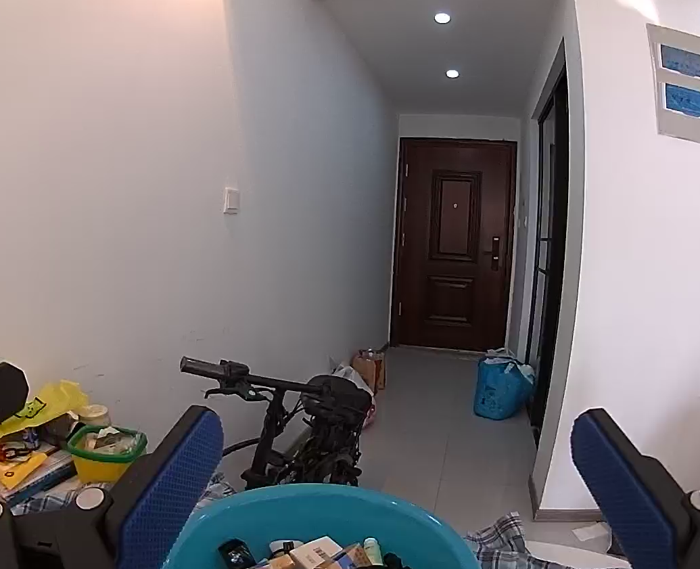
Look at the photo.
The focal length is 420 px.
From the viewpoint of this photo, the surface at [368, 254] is 3.3 meters away.
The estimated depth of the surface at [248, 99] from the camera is 1.5 meters.
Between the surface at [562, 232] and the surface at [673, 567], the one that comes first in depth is the surface at [673, 567].
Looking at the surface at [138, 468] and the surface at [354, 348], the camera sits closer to the surface at [138, 468].
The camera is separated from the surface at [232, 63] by 1.3 meters.
